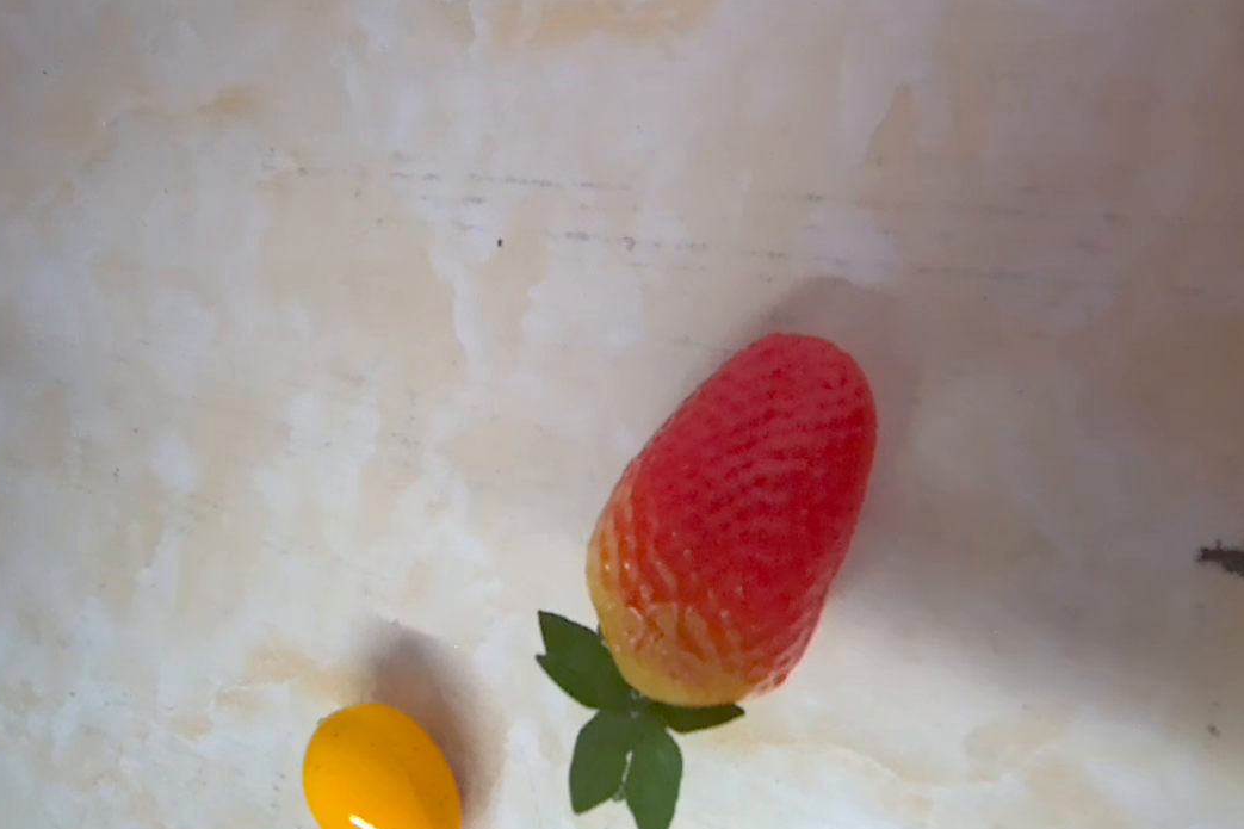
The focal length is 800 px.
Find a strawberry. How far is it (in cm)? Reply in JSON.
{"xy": [720, 540], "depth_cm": 12.0}
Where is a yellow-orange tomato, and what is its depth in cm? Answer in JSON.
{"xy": [378, 779], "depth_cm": 16.0}
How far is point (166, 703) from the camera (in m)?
0.21
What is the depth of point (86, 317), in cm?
22.3
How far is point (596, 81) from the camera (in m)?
0.17
